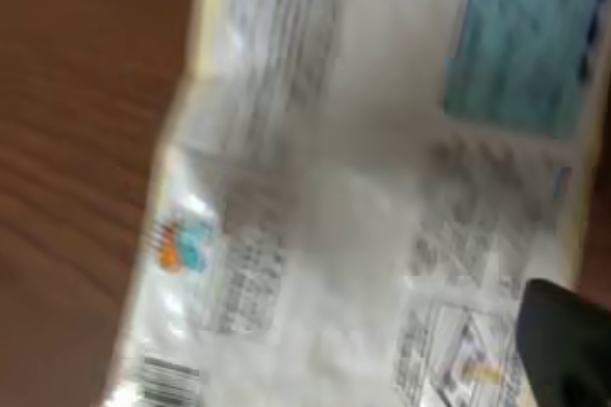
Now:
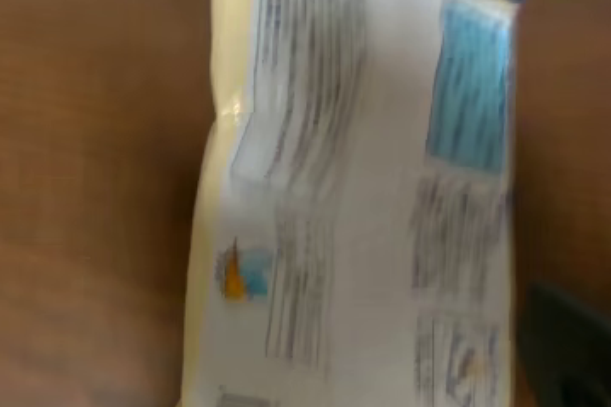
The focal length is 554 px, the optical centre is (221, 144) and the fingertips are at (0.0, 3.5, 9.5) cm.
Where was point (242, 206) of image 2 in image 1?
[187, 181]
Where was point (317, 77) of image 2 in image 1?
[285, 31]
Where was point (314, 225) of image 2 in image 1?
[274, 200]
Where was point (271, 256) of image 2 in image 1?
[212, 231]
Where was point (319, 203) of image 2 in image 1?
[281, 176]
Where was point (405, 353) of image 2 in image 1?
[387, 344]
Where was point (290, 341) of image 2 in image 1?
[229, 316]
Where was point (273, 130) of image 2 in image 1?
[231, 97]
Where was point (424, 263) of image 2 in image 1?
[427, 244]
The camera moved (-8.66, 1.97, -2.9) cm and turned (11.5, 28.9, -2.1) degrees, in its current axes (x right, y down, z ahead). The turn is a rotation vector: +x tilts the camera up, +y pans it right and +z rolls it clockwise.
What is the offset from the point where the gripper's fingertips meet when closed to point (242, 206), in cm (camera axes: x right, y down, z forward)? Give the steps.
Same point in image 1: (187, 181)
Lens distortion: small
Without the rotation = (187, 181) rotated by (-11.5, -28.9, 2.1) degrees = (-144, 309)
Disparity in x = -144 - 242 = -386 px
Pixels from centre = -144 - 221 = -365 px
Depth = (focal length * move right - pixels from centre * move ahead) / disparity = (554 * (-8.66) - (-365) * (-2.9)) / (-386) = (-4797.64 - 1058.5) / (-386) = -5856.14 / (-386) = 15.2 cm
Right of the camera = (x - centre x) * depth / focal length = (242 - 221) * 15.2 / 554 = 0.6 cm
Down from the camera = (y - centre y) * depth / focal length = (206 - 144) * 15.2 / 554 = 1.7 cm
From the fingertips = (right, down, depth) - fingertips = (0.6, 1.7, 15.2) - (0.0, 3.5, 9.5) = (0.6, -1.8, 5.7) cm
Between the fingers? no
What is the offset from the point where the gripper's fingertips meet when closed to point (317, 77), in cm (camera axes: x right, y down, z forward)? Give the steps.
Same point in image 1: (285, 31)
Lens distortion: small
Without the rotation = (285, 31) rotated by (-11.5, -28.9, 2.1) degrees = (-3, 139)
Disparity in x = -3 - 317 = -320 px
Pixels from centre = -3 - 221 = -224 px
Depth = (focal length * move right - pixels from centre * move ahead) / disparity = (554 * (-8.66) - (-224) * (-2.9)) / (-320) = (-4797.64 - 649.6) / (-320) = -5447.24 / (-320) = 17.0 cm
Right of the camera = (x - centre x) * depth / focal length = (317 - 221) * 17.0 / 554 = 2.9 cm
Down from the camera = (y - centre y) * depth / focal length = (77 - 144) * 17.0 / 554 = -2.1 cm
From the fingertips = (right, down, depth) - fingertips = (2.9, -2.1, 17.0) - (0.0, 3.5, 9.5) = (2.9, -5.6, 7.5) cm
Between the fingers? no
